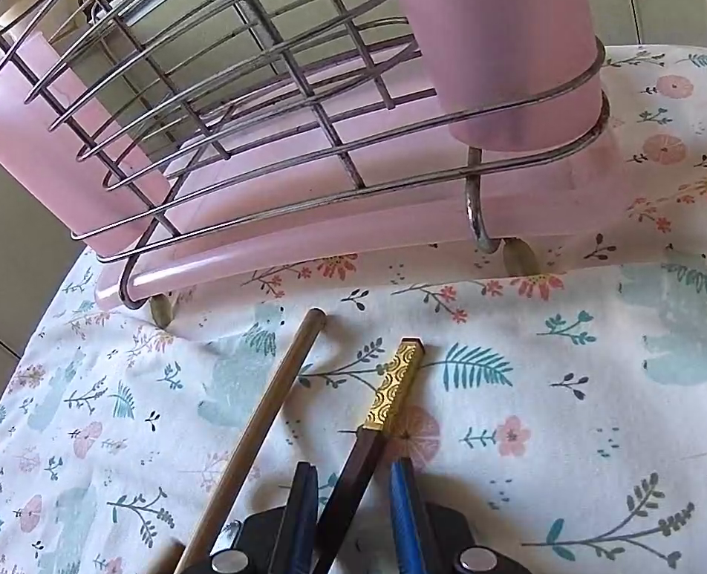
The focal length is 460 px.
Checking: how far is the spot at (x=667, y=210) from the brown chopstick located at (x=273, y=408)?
0.153 metres.

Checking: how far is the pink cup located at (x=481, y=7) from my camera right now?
0.098 metres.

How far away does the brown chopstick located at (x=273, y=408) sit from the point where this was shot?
0.145 metres.

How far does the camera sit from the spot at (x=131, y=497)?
0.155 metres.

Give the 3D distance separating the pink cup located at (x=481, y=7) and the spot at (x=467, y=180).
0.056 metres.

